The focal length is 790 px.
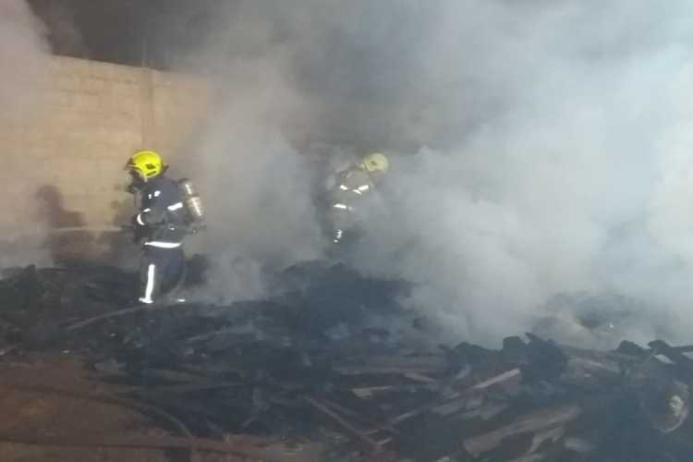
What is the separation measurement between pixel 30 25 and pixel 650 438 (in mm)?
7243

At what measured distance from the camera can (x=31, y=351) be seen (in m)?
6.19

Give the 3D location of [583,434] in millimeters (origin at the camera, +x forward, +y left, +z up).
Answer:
(4703, -1415, -1216)

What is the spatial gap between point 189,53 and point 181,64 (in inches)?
7.5

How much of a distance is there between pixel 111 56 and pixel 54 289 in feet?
15.4

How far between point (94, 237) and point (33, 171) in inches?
42.0

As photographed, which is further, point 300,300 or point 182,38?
point 182,38

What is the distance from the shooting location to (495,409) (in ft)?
16.3

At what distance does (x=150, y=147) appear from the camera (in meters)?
10.1

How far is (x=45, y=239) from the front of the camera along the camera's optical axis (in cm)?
878

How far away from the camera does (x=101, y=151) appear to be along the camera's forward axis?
9.52 metres

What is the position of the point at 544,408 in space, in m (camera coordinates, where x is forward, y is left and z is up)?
(4.88, -1.23, -1.10)

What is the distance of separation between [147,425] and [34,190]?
4.74 metres

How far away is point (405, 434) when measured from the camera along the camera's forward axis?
15.5 ft

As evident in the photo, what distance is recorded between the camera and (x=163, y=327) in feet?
21.5

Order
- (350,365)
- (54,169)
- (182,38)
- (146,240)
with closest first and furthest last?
1. (350,365)
2. (146,240)
3. (54,169)
4. (182,38)

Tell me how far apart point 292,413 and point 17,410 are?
5.87 ft

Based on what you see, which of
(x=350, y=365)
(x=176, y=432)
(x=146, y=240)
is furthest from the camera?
(x=146, y=240)

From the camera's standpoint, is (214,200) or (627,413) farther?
(214,200)

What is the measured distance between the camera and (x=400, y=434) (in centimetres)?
473

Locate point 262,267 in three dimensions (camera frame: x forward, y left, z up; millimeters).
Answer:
(8531, 905, -395)

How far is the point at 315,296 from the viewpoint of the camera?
7.71 meters

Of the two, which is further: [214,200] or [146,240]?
[214,200]
